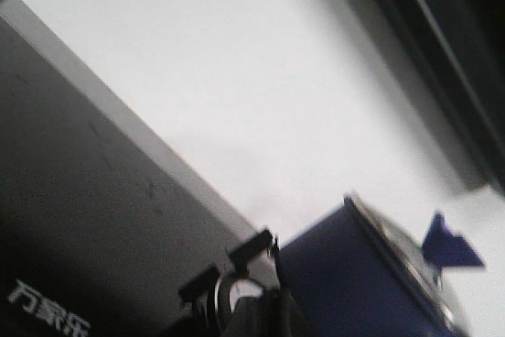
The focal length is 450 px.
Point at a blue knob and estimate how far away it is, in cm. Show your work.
Pixel: (451, 248)
Endpoints: (434, 265), (463, 237)
Size in the image = sqrt((463 - 434)^2 + (265 - 237)^2) = 40 px
Actual size ≈ 3.3 cm
Distance = focal length * actual size / size in the image = 450 * 3.3 / 40 = 37.1 cm
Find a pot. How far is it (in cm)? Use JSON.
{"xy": [359, 300], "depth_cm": 31.6}
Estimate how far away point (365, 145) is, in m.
0.623
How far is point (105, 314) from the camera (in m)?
0.271
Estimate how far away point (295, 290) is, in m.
0.337
